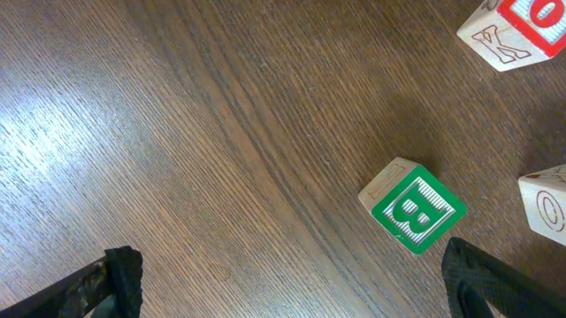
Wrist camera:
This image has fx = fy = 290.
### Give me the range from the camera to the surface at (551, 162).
14.7 centimetres.

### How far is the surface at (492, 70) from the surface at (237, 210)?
15.3 centimetres.

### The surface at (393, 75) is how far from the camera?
14.8 centimetres.

